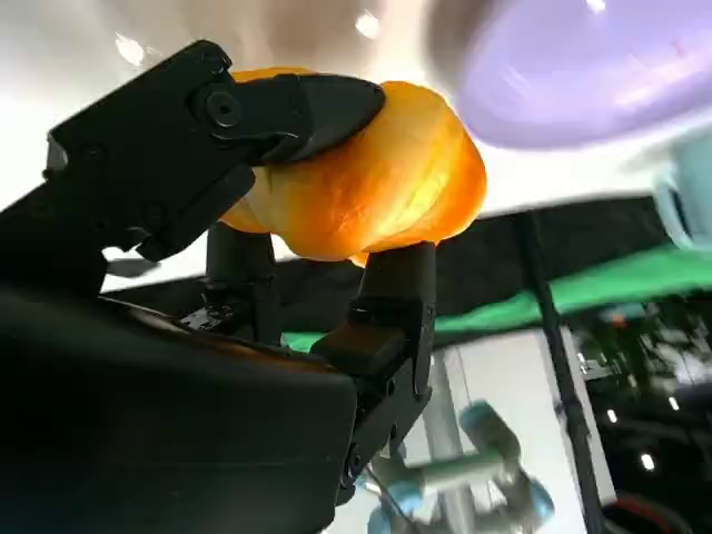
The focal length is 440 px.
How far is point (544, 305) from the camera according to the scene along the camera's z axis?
689 millimetres

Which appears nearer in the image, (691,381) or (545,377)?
(545,377)

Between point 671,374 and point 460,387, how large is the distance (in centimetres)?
279.1

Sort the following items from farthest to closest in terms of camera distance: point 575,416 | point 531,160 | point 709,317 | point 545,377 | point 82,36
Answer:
1. point 709,317
2. point 545,377
3. point 575,416
4. point 531,160
5. point 82,36

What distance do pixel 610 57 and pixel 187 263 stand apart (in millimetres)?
420

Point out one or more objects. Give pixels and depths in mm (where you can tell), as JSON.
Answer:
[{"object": "plate", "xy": [579, 66], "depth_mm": 223}, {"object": "roll", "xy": [367, 179]}]

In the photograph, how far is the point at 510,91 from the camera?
0.749 feet

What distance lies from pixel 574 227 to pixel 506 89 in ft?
1.901

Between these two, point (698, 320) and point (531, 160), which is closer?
point (531, 160)

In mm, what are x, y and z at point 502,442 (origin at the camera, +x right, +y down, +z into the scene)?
(418, 491, 1241)

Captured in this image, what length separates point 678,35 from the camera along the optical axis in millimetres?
211

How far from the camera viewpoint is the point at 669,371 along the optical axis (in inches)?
142.51

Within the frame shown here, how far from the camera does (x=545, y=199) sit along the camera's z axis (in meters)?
0.472

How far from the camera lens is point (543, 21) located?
186 mm

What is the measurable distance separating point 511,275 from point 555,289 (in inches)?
3.41

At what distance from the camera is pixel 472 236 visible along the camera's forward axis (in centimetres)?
74.4

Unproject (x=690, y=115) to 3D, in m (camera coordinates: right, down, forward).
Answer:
(0.189, -0.089, 0.244)

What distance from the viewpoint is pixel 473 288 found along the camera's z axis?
2.369 ft
